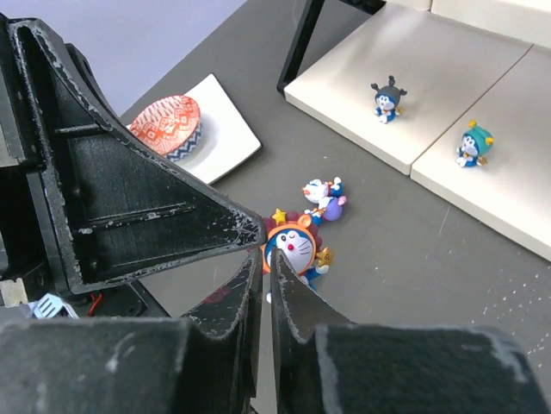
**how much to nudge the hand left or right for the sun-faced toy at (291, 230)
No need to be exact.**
Right by 11 mm

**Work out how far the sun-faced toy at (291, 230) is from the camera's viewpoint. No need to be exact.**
163 mm

